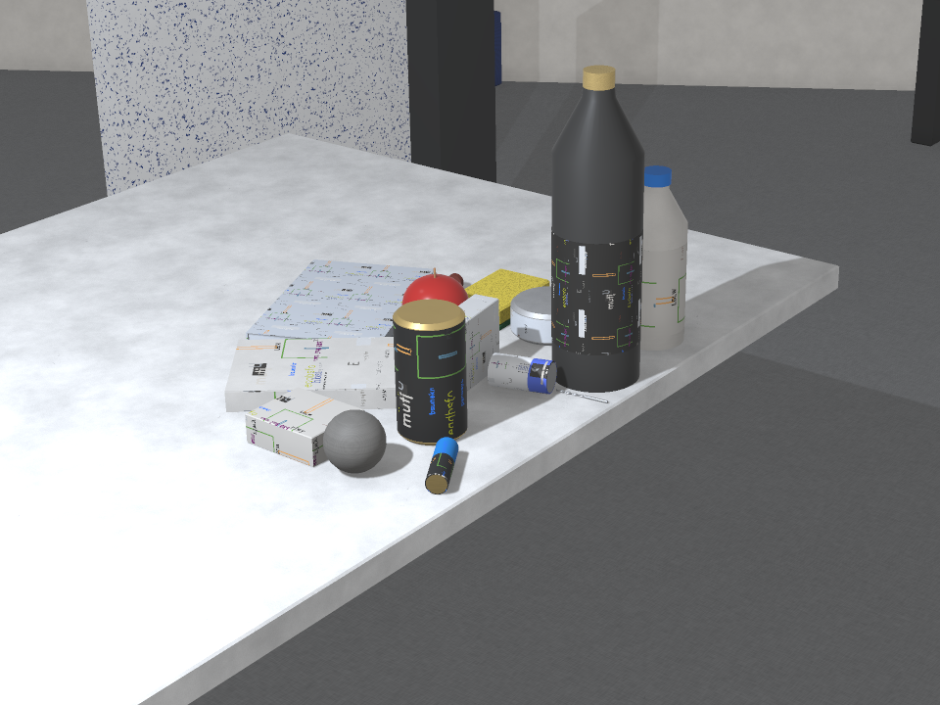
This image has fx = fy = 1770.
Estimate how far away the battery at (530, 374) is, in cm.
171.9
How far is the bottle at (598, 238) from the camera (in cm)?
172.1
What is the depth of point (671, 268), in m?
1.781
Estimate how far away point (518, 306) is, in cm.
183.6
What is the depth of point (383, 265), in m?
2.010
